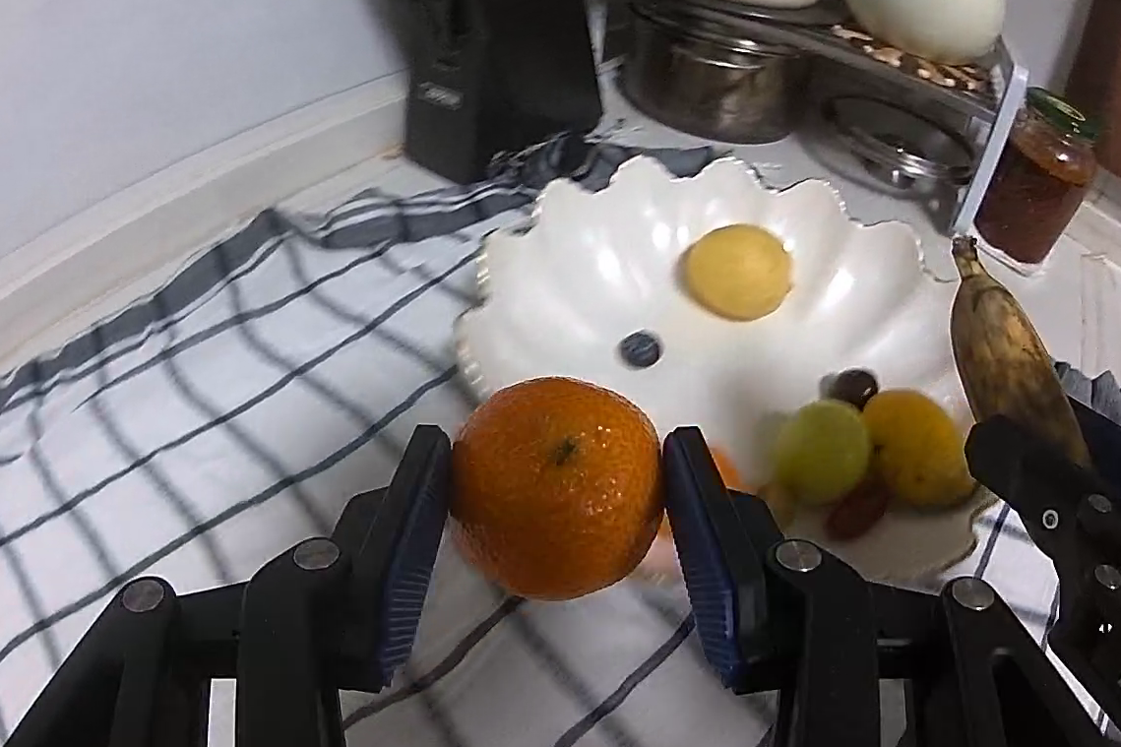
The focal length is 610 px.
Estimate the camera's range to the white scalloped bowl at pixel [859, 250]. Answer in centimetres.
35.0 cm
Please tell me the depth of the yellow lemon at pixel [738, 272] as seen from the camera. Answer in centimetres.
32.5 cm
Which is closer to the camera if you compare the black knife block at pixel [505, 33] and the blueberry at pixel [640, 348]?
The blueberry
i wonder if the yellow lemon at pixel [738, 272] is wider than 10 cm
No
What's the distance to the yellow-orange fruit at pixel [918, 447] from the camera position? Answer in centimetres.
23.3 cm
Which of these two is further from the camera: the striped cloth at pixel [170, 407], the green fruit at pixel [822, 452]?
The striped cloth
